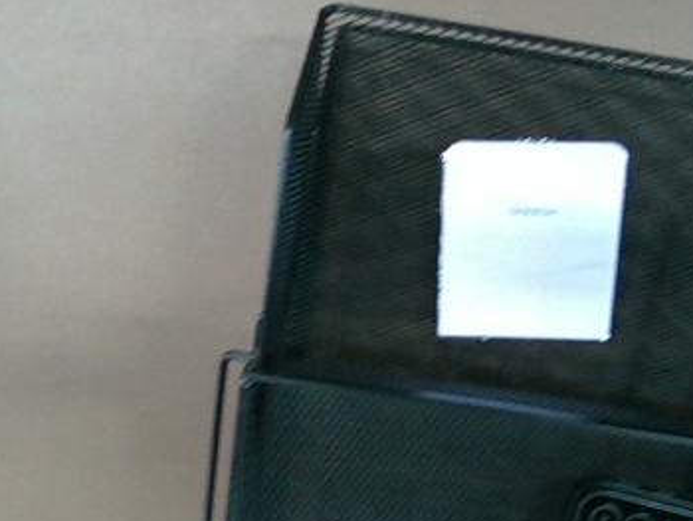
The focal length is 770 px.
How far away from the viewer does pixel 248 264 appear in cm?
41.7

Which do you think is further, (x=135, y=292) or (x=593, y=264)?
(x=135, y=292)

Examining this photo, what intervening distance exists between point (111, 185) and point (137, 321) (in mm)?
75

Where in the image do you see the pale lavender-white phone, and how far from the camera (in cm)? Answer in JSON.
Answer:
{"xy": [535, 238], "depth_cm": 32.4}

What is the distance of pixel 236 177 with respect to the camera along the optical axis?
410 mm

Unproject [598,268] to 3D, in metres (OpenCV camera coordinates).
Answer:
(0.106, 0.004, 0.324)

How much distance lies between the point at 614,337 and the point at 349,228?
15.6 centimetres

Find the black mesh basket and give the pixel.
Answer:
[539, 413]

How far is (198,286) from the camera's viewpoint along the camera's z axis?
0.421 metres

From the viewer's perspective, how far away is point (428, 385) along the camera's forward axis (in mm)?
279

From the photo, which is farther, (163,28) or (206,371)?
(206,371)

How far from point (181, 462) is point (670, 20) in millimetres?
350

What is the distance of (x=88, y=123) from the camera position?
409 millimetres

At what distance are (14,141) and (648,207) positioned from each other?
1.096 ft

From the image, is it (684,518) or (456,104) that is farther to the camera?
(456,104)

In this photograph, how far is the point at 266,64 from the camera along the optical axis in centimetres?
40.0

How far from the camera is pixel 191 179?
412 mm

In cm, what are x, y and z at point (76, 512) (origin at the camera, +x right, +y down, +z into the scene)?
(-16.4, 15.2, 44.8)

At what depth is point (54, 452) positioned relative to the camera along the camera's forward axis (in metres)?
0.442
